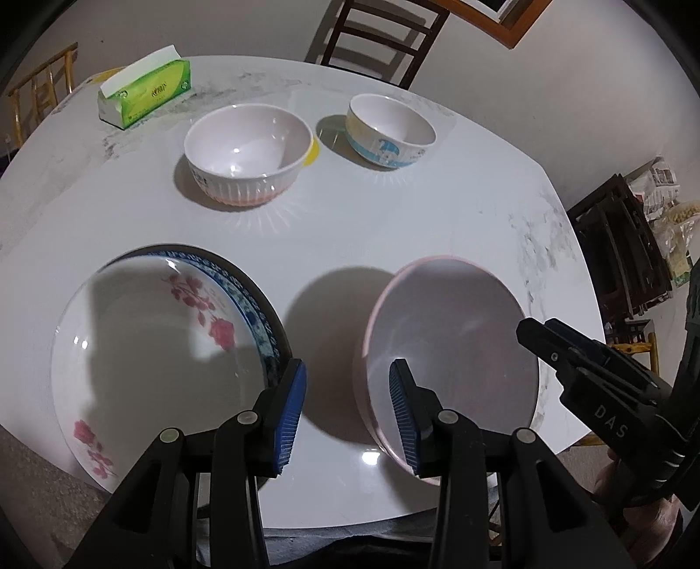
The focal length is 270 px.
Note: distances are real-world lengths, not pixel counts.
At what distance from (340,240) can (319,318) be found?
0.262ft

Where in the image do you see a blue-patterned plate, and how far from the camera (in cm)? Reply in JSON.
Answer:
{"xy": [250, 298], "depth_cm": 17.7}

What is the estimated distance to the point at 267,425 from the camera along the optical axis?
0.074m

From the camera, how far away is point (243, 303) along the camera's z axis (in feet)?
0.584

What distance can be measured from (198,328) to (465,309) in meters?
0.203

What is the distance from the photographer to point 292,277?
223 mm

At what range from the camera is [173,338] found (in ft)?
0.539

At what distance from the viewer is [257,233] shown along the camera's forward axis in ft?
0.744

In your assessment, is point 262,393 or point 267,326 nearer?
point 262,393

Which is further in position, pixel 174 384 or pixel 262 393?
pixel 174 384

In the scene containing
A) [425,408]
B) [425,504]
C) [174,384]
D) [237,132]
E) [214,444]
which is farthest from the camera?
[237,132]

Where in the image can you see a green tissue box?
(145, 92)

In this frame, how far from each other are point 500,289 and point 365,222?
5.83 inches

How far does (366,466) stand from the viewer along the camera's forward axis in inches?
7.23

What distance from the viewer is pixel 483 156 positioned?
0.438m

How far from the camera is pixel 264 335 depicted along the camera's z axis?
17.5 centimetres

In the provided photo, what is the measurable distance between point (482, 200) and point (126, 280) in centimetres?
45.2

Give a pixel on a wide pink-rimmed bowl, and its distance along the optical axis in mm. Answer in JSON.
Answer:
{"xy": [451, 363], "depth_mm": 216}

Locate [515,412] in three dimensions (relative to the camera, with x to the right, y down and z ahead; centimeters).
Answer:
(13.0, 8.9, 16.7)

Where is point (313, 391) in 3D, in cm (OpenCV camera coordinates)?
(-2.7, 7.1, 19.4)

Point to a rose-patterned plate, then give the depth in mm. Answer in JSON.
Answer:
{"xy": [153, 350], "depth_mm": 158}

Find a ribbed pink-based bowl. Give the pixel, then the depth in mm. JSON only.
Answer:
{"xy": [245, 153], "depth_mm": 239}
